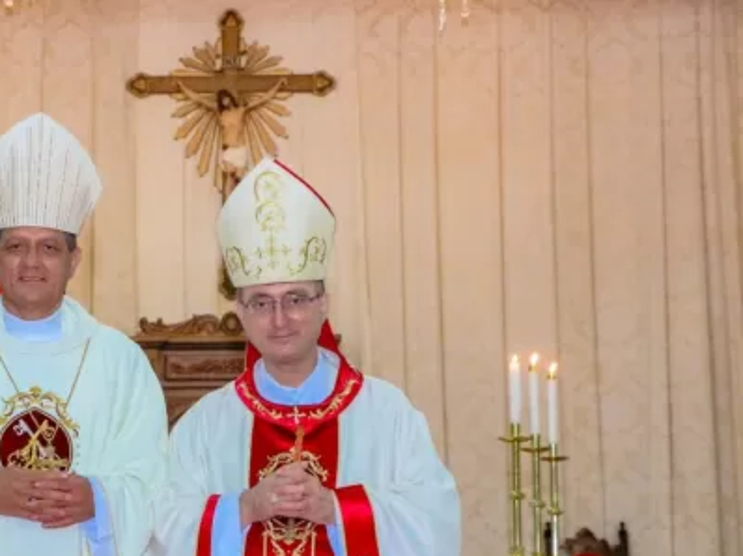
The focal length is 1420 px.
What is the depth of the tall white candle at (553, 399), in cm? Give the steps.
Endpoints: (551, 361), (553, 449)
Physical size: about 34.4 cm
Size in pixels = sqrt((553 - 551)^2 + (449 - 361)^2) = 88 px
Depth = focal length * physical size / size in pixels = 1420 * 34.4 / 88 = 555.1 cm
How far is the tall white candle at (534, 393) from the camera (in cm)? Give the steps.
Endpoints: (533, 352), (534, 436)
Physical size: about 33.3 cm
Size in pixels = sqrt((534 - 533)^2 + (436 - 352)^2) = 84 px
Depth = focal length * physical size / size in pixels = 1420 * 33.3 / 84 = 562.9 cm
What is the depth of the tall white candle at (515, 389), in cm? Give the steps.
Endpoints: (514, 354), (515, 424)
Physical size: about 27.9 cm
Size in pixels = sqrt((515 - 514)^2 + (424 - 354)^2) = 70 px
Depth = focal length * physical size / size in pixels = 1420 * 27.9 / 70 = 566.0 cm
